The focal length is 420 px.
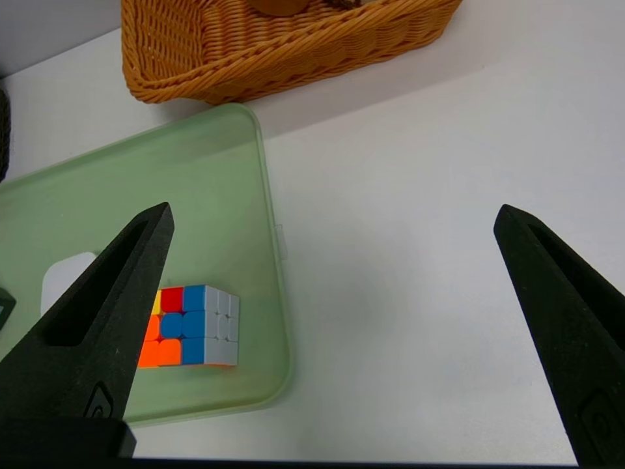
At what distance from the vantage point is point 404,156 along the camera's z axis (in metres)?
0.35

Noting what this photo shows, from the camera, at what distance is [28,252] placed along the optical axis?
0.43m

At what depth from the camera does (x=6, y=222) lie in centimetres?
44.7

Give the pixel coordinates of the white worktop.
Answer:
(429, 195)

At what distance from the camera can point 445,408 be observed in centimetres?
28.7

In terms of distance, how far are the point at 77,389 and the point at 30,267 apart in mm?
436

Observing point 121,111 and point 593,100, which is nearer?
point 593,100

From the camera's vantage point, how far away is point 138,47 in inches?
13.87

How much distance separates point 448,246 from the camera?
0.32 m

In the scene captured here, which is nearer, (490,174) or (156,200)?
(490,174)

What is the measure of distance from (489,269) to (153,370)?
0.28 metres

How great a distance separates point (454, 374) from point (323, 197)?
166mm

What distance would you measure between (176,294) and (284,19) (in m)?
0.28

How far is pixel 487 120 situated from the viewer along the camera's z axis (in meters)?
0.34

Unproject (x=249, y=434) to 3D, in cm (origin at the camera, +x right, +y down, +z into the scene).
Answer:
(-4.9, 15.2, 31.8)

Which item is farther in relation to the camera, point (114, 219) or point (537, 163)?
point (114, 219)

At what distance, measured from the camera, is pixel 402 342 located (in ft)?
1.01

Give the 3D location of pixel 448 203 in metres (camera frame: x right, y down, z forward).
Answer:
(0.103, -0.023, 0.326)
